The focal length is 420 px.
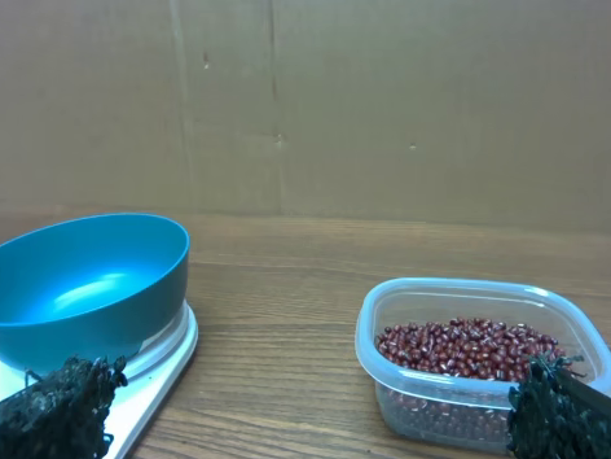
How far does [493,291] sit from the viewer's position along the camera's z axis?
328mm

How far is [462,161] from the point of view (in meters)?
0.567

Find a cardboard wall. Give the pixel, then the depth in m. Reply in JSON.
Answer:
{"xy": [295, 103], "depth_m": 0.584}

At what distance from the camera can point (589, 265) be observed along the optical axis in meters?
0.486

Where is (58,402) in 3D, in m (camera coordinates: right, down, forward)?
(-0.044, 0.031, 0.077)

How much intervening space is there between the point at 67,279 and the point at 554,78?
23.07 inches

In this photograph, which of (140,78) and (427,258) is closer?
(427,258)

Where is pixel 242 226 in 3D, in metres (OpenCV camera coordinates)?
(-0.091, -0.005, 0.623)

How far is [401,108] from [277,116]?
0.173m

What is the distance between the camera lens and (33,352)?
0.879 ft

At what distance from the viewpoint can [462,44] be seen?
0.512 metres

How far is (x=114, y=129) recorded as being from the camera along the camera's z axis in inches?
25.90

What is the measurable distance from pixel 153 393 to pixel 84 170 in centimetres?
51.2

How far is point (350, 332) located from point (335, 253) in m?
0.157

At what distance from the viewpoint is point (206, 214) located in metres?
0.670

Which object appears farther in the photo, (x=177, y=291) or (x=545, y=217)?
(x=545, y=217)

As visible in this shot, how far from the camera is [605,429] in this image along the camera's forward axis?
6.7cm

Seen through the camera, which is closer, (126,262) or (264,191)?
(126,262)
